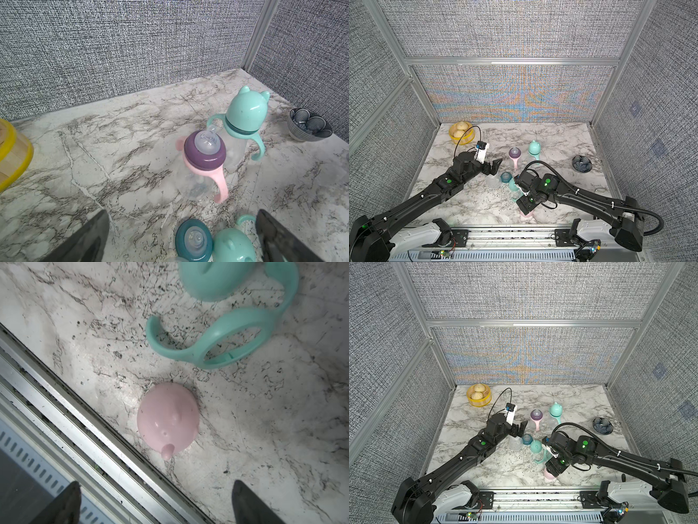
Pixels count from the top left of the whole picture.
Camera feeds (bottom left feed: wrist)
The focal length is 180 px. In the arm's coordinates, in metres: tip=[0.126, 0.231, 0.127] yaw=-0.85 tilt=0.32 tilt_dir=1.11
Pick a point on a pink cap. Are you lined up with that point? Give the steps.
Pink cap: at (168, 420)
Where the gripper would land: (167, 438)
Error right in the image ~ 0.000 m
Error up in the image ~ 0.016 m
Image right, in the arm's axes = (cos(yaw), sin(yaw)) = (cos(-0.85), sin(-0.85)) = (0.660, -0.751)
Image up, in the arm's axes = (-sin(yaw), cos(yaw)) = (0.751, 0.660)
Move = error right * image right + error up * image up = 0.000 * (0.660, -0.751) + 0.016 * (0.751, 0.660) = (0.012, 0.011) m
New position = tip + move = (0.126, 0.231) + (0.012, 0.011) = (0.138, 0.242) m
Distance to move = sqrt(0.012**2 + 0.011**2) = 0.016 m
Lined up (within 0.02 m)? 0.016 < 0.02, so yes
